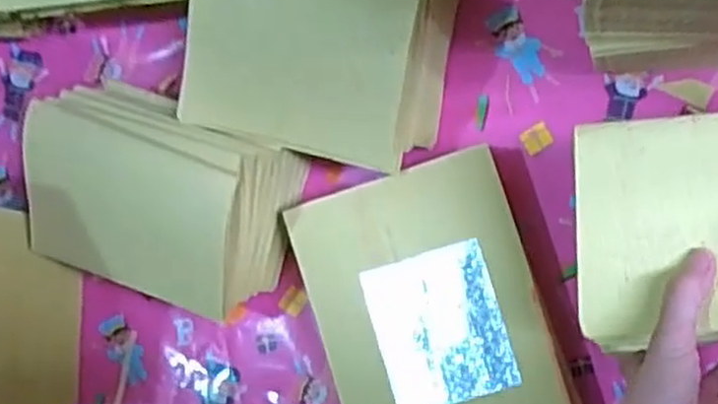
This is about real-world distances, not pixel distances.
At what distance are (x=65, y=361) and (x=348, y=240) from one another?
0.263 m

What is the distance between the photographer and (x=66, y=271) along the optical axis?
0.646m

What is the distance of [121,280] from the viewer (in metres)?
0.610

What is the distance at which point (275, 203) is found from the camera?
1.949 ft

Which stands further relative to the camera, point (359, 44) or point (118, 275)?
point (118, 275)

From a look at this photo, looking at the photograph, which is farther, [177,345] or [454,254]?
[177,345]

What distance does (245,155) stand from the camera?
547 mm

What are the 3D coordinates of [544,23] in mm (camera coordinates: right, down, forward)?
(141, -132, 584)

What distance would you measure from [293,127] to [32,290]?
9.30 inches

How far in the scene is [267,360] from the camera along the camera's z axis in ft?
2.037

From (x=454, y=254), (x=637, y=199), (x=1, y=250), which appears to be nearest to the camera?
(x=637, y=199)

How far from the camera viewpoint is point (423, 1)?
0.520 m

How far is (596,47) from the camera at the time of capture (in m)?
0.509

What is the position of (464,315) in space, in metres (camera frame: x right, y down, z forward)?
(0.075, 0.080, 0.533)

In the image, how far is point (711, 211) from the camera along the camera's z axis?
1.336 feet

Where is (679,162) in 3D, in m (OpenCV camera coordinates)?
(0.176, -0.022, 0.409)

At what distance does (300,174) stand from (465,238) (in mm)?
147

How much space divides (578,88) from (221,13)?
256mm

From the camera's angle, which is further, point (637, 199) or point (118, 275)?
point (118, 275)

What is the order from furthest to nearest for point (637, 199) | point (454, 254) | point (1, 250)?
point (1, 250), point (454, 254), point (637, 199)

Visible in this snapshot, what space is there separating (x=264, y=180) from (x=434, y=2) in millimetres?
171

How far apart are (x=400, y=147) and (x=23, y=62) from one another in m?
0.348

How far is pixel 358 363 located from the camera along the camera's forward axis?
1.828ft
